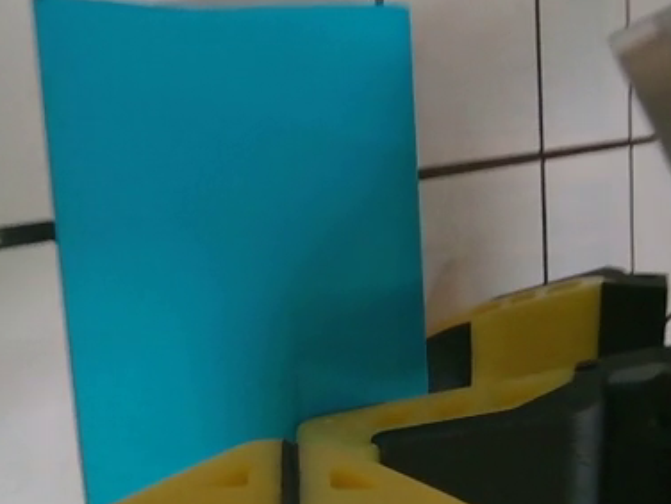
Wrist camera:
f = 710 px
The surface at (x=511, y=13) lies at roughly 0.250 metres from the camera.
The surface at (x=157, y=227) lies at roughly 0.138 metres from the camera.
The surface at (x=661, y=488) lies at roughly 0.113 metres from the camera.
The surface at (x=179, y=165) lies at roughly 0.141 metres from the camera.
The surface at (x=484, y=193) lies at roughly 0.241 metres from the camera.
